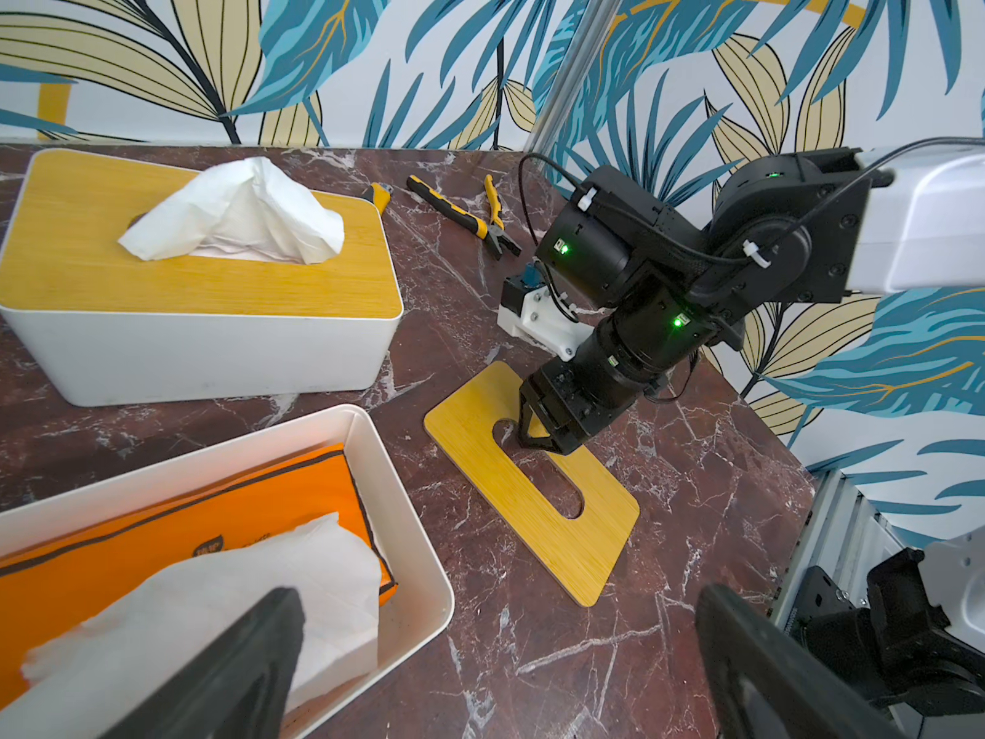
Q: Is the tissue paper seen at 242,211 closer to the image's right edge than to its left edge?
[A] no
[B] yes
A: A
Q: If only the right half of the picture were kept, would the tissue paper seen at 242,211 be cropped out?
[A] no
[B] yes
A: B
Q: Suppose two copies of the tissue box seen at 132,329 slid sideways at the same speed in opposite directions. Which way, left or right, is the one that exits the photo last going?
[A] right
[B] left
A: A
